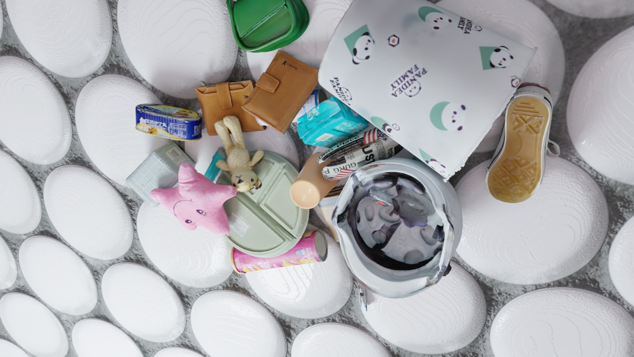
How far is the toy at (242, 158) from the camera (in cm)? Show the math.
Edge pixels: (214, 124), (261, 185)
Physical span across the line of sight ≈ 15.4 cm
Apparent span = √((261 − 214)² + (185 − 124)²) = 77 px
Focal length ≈ 450 px
Depth = focal length × physical span / apparent span = 450 × 15.4 / 77 = 90.0 cm
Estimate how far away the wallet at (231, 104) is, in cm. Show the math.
Edge pixels: (196, 95), (255, 85)
Physical span across the line of sight ≈ 11.9 cm
Apparent span = √((255 − 196)² + (95 − 85)²) = 60 px
Depth = focal length × physical span / apparent span = 450 × 11.9 / 60 = 89.2 cm
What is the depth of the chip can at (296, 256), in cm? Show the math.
Edge pixels: (231, 259), (327, 244)
Physical span across the line of sight ≈ 21.4 cm
Apparent span = √((327 − 231)² + (259 − 244)²) = 97 px
Depth = focal length × physical span / apparent span = 450 × 21.4 / 97 = 99.3 cm
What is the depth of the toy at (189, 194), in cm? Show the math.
Edge pixels: (151, 191), (229, 231)
Physical span across the line of sight ≈ 18.0 cm
Apparent span = √((229 − 151)² + (231 − 191)²) = 88 px
Depth = focal length × physical span / apparent span = 450 × 18.0 / 88 = 92.0 cm
